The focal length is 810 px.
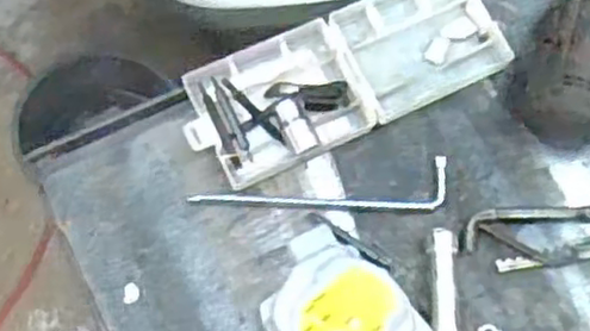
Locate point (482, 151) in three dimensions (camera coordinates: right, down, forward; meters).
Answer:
(0.129, -0.010, 0.559)

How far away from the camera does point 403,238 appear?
0.537 meters

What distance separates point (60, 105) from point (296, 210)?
0.787 meters

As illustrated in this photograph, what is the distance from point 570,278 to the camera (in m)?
0.530

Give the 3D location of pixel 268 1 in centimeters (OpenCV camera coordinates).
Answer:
(-3.6, -22.4, 109.7)

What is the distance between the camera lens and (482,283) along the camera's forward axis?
53.1 cm

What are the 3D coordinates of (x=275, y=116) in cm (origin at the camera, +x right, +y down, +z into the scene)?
(-1.3, -3.4, 54.6)

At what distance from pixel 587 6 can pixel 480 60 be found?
0.080 m

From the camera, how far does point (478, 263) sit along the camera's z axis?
535 millimetres

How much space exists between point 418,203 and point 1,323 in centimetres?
100.7

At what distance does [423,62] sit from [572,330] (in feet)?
0.674

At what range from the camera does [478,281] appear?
1.747 feet

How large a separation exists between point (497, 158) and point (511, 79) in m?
0.060

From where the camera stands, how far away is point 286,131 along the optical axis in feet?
1.763

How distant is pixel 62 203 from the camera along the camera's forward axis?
52.6 centimetres

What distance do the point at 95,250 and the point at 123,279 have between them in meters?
0.026

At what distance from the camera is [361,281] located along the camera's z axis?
484 millimetres

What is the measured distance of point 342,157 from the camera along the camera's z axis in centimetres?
55.4
